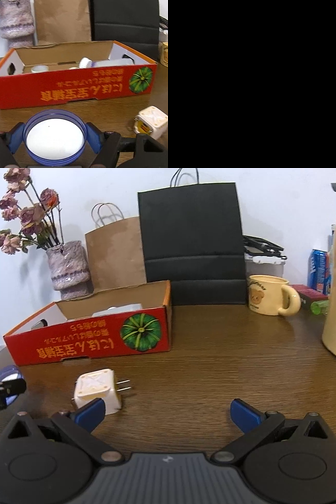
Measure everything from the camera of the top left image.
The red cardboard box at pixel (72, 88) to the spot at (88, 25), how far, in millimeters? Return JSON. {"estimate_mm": 337}
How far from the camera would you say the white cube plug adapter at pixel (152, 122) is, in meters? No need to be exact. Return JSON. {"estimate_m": 0.18}
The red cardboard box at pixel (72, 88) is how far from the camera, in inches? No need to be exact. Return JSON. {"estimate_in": 10}
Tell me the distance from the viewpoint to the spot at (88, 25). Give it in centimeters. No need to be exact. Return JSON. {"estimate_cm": 51}
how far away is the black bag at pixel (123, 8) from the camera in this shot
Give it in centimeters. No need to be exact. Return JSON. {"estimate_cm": 45}
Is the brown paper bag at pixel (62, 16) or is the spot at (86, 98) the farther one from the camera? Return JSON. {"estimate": "brown paper bag at pixel (62, 16)"}
